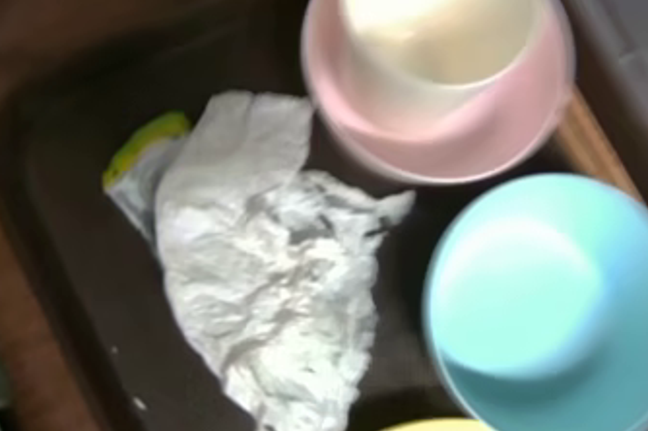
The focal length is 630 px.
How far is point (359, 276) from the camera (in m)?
0.298
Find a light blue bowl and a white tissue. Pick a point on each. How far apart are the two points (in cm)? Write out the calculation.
Light blue bowl: pixel (561, 294), depth ~ 31.4 cm
White tissue: pixel (272, 232), depth ~ 28.4 cm
Difference in the image plane ~ 14.5 cm
Depth difference = 31.4 - 28.4 = 3.0 cm
Straight-line distance = sqrt(difference in the image plane**2 + depth difference**2) = sqrt(14.5**2 + 3.0**2) = 14.8 cm
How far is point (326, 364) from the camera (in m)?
0.282
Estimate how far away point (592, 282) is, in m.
0.310
